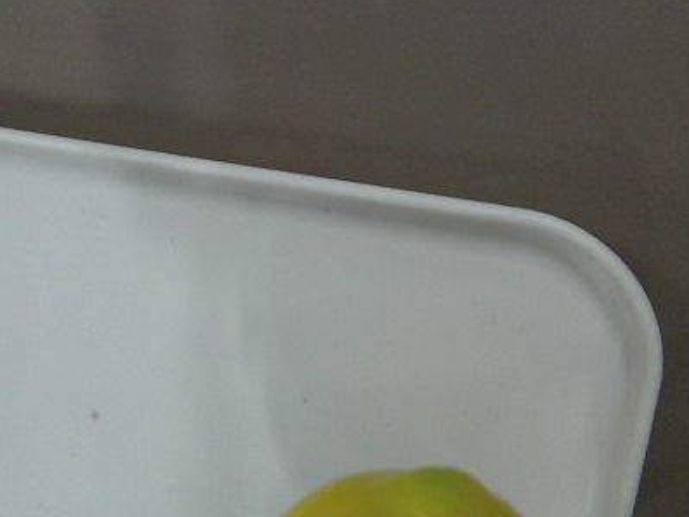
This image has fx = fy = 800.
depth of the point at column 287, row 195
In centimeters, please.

approximately 20.8 centimeters

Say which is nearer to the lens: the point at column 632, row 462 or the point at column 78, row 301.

the point at column 632, row 462

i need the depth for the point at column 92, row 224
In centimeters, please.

approximately 22.9 centimeters

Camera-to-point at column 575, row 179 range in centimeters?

approximately 18.7 centimeters

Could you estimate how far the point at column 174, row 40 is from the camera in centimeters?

approximately 21.0 centimeters

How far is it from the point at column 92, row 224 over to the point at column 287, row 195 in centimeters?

approximately 6.1 centimeters

